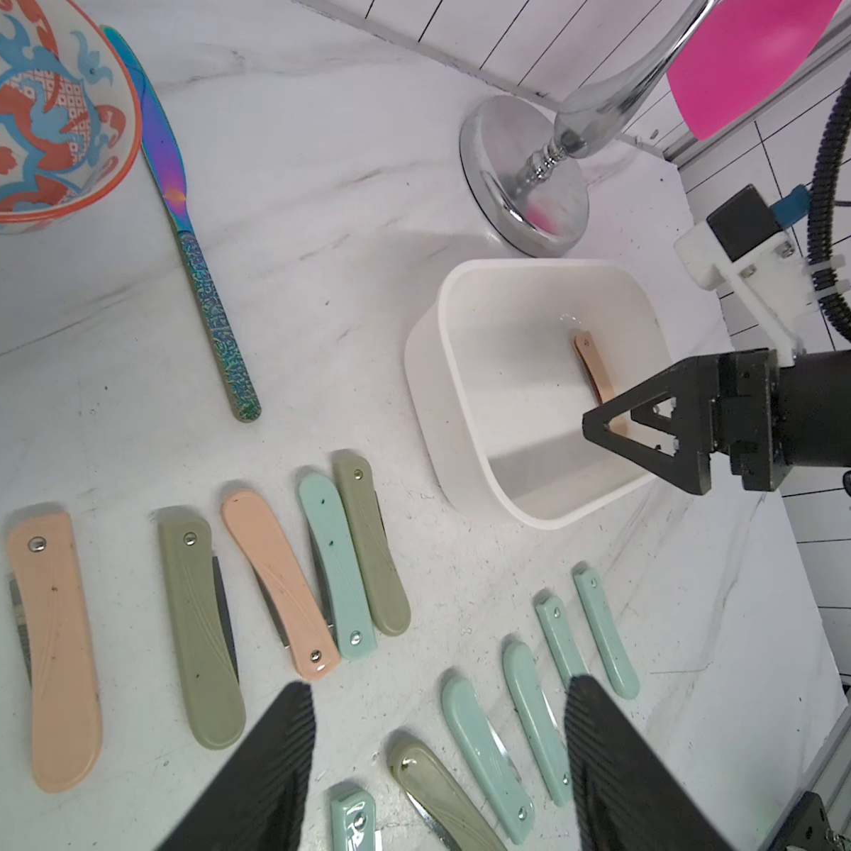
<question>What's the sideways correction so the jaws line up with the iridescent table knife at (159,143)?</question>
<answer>Left by 14.9 cm.</answer>
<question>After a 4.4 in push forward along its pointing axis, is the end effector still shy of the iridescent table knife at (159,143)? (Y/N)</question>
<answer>Y.</answer>
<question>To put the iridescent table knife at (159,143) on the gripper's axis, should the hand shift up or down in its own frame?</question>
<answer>Up.</answer>
